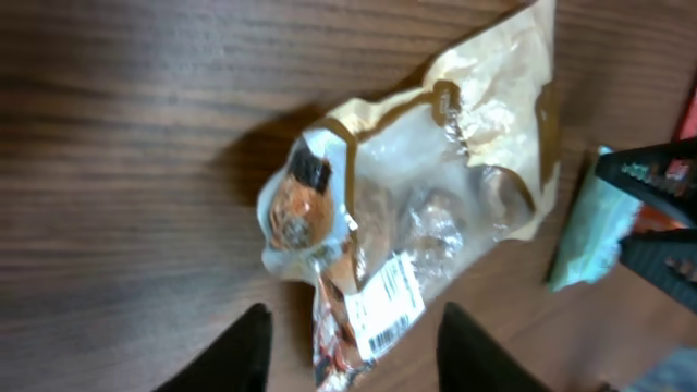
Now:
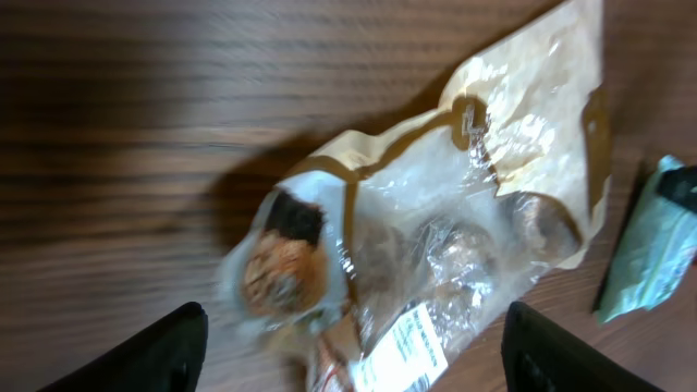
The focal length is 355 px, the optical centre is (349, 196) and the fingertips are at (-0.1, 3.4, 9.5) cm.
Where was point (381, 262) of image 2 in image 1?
[375, 210]
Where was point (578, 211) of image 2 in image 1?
[532, 185]
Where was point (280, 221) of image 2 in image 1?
[298, 168]
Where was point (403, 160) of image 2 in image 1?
[393, 129]
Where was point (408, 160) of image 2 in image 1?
[397, 130]
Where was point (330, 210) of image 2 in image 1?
[335, 164]
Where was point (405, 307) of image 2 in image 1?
[391, 254]
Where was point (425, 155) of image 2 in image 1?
[410, 127]
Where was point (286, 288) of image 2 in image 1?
[299, 227]
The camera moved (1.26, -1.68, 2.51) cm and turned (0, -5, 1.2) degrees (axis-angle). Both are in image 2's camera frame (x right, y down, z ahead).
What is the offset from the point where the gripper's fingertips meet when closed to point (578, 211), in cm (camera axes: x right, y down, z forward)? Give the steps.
In image 1: (532, 185)
Lens distortion: small
Without the rotation = (532, 185) rotated by (0, 5, -1.2) degrees = (573, 180)
Parallax in y = 180 - 211 = -31 px
Pixels from centre = 180 - 196 = -16 px
Depth = (focal length · move down - pixels from centre · move ahead) / parallax = (355 · (-1.68) - (-16) · 2.51) / (-31) = (-596.4 - (-40.16)) / (-31) = -556.24 / (-31) = 17.9 cm
Right of the camera ≈ 11.7 cm
Down from the camera ≈ 0.8 cm
Offset = (right, down, depth) - fingertips = (11.7, 0.8, 17.9) - (-0.1, 3.4, 9.5) = (11.8, -2.6, 8.4) cm
Between the fingers? no
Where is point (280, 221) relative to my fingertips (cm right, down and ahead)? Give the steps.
In image 1: (298, 168)
Lens distortion: small
Without the rotation = (298, 168) rotated by (0, 5, -1.2) degrees = (329, 169)
Parallax in y = 169 - 221 = -52 px
Pixels from centre = 169 - 196 = -27 px
Depth = (focal length · move down - pixels from centre · move ahead) / parallax = (355 · (-1.68) - (-27) · 2.51) / (-52) = (-596.4 - (-67.77)) / (-52) = -528.63 / (-52) = 10.2 cm
Right of the camera = (x - centre x) · depth / focal length = (280 - 349) · 10.2 / 355 = -2.0 cm
Down from the camera = (y - centre y) · depth / focal length = (221 - 196) · 10.2 / 355 = 0.7 cm
Offset = (right, down, depth) - fingertips = (-2.0, 0.7, 10.2) - (-0.1, 3.4, 9.5) = (-1.9, -2.7, 0.7) cm
Between the fingers? no
